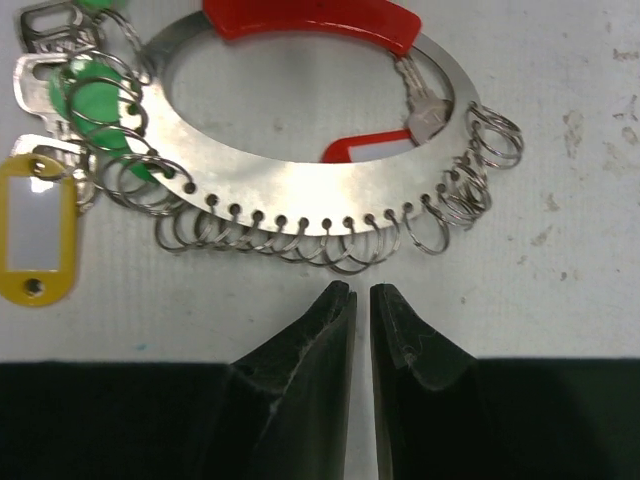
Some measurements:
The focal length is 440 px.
Panning which way, left or right, would be a mistake if you want the green-tagged key @ (x=94, y=100) centred in the shot?
Right

From the camera's view, a person staring at the red plastic segment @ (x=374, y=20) hears 'look at the green-tagged key @ (x=94, y=100)'. Which way do they turn, right or left?
Left

Shifting my gaze from the red plastic segment to the yellow-tagged key @ (x=32, y=269) in this shot, do my eyes move left or right?
Left

